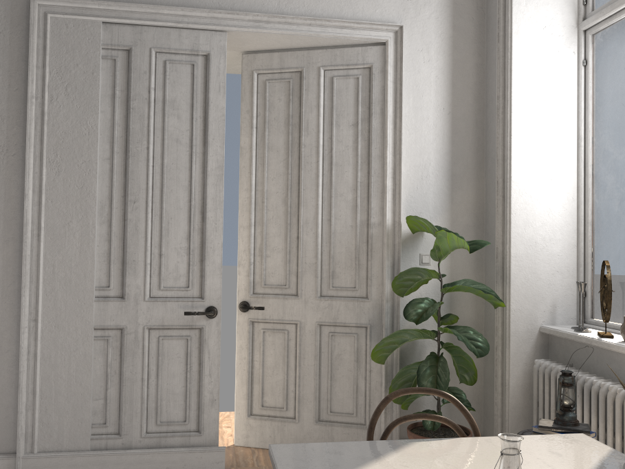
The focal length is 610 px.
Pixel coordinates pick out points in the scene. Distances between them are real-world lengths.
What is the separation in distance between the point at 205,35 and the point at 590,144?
101 inches

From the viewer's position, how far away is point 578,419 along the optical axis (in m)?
3.29

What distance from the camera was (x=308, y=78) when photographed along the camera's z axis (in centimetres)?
427

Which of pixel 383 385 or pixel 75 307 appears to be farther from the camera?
pixel 383 385

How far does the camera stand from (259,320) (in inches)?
170

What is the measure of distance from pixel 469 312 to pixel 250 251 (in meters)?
1.58

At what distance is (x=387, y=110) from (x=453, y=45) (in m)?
0.67

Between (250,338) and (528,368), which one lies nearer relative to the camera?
(528,368)

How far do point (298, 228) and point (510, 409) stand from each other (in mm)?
1813

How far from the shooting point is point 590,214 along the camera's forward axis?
3.87m

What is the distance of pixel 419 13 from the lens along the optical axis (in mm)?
4178

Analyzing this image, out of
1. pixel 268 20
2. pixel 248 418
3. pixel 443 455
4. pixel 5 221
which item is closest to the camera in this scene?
pixel 443 455

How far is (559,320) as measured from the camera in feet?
12.8

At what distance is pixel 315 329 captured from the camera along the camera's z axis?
4.20 meters

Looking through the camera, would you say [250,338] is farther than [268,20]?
Yes

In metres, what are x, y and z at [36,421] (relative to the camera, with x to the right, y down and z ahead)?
(-1.68, 1.13, 3.70)

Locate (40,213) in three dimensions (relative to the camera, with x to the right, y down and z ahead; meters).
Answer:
(-1.67, -0.13, 3.72)

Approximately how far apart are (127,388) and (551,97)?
10.7 ft

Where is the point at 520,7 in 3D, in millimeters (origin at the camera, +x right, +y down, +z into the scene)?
(1331, -1457, 3909)

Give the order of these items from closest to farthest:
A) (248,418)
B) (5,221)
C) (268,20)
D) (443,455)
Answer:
(443,455)
(5,221)
(268,20)
(248,418)

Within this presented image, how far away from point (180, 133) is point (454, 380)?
2468 millimetres

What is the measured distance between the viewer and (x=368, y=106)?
165 inches

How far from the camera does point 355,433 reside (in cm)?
413
